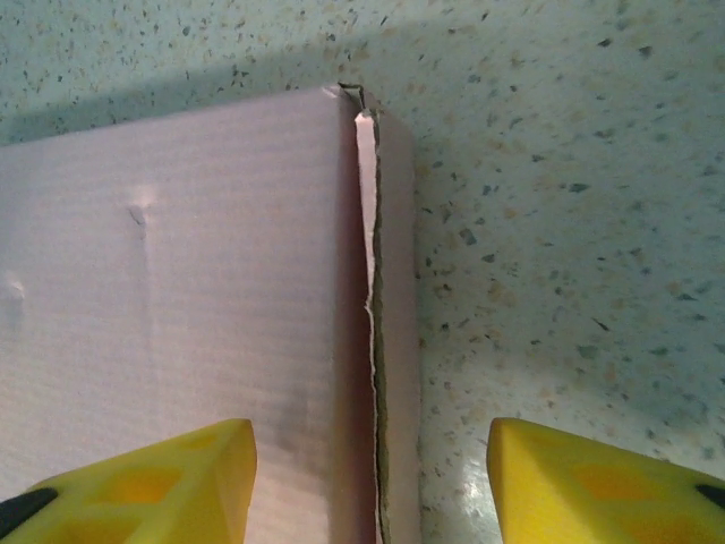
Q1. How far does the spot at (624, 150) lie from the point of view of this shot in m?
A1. approximately 0.099 m

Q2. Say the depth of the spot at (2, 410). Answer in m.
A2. approximately 0.157 m

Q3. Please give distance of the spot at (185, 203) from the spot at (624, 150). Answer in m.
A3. approximately 0.105 m

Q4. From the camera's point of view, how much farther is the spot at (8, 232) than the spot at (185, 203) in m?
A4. approximately 0.037 m

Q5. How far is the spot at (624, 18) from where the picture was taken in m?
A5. approximately 0.097 m

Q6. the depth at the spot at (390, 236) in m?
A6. approximately 0.104 m

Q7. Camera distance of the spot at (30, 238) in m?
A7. approximately 0.143 m

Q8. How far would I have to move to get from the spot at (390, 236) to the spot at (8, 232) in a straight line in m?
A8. approximately 0.134 m

